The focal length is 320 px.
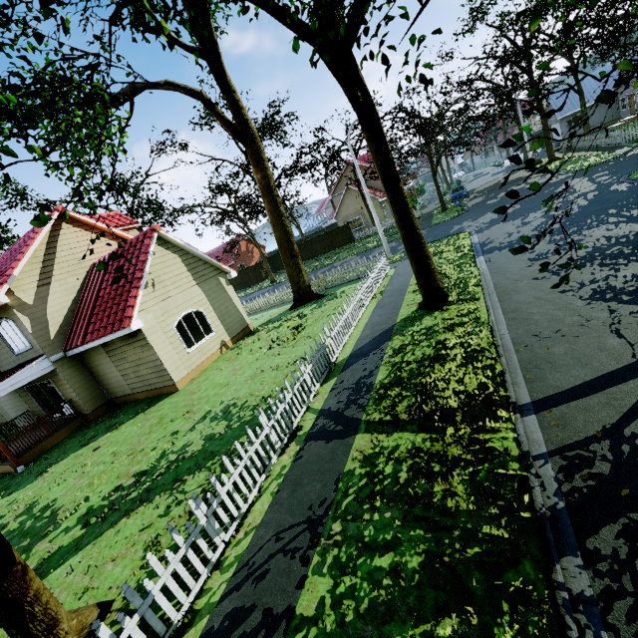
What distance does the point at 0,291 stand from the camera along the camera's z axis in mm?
12914

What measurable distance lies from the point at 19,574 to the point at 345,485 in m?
4.49

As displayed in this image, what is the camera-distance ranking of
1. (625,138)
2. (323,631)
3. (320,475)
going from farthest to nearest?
(625,138) > (320,475) > (323,631)

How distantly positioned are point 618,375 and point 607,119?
52.7m

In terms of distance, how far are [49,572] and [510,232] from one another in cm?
1938

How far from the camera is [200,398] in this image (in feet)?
37.8

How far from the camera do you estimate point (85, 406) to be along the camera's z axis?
48.3 feet

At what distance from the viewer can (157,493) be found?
717cm

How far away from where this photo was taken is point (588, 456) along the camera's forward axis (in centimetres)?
425

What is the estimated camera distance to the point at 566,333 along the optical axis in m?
6.75

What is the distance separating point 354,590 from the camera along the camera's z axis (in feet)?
12.6

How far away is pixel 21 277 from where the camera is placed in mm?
13828

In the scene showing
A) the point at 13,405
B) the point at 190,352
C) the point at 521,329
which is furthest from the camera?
the point at 13,405

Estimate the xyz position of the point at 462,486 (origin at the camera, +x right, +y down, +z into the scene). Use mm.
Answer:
(2039, 2394, 4547)

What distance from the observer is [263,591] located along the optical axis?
4254 mm

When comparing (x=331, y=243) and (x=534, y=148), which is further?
(x=331, y=243)

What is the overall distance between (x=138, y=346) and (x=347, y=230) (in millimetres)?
29497

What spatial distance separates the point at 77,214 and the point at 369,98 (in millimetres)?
15406

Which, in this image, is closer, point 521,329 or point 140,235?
point 521,329

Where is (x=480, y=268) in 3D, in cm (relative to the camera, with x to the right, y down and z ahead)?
(632, -196, 1244)

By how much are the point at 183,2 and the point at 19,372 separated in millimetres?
17996

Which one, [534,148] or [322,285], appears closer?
[534,148]

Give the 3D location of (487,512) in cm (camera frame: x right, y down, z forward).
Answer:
(217, 249, 410)
